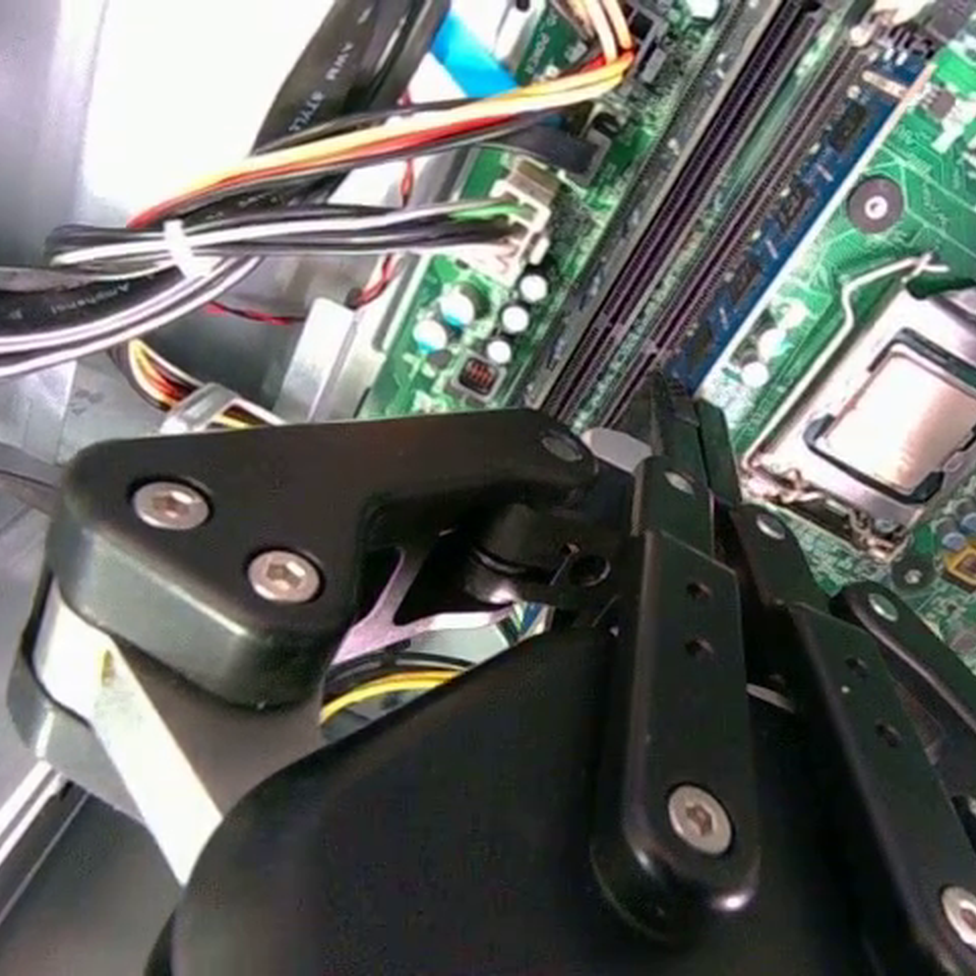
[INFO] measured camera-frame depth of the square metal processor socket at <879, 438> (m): 0.200
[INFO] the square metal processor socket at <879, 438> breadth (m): 0.032
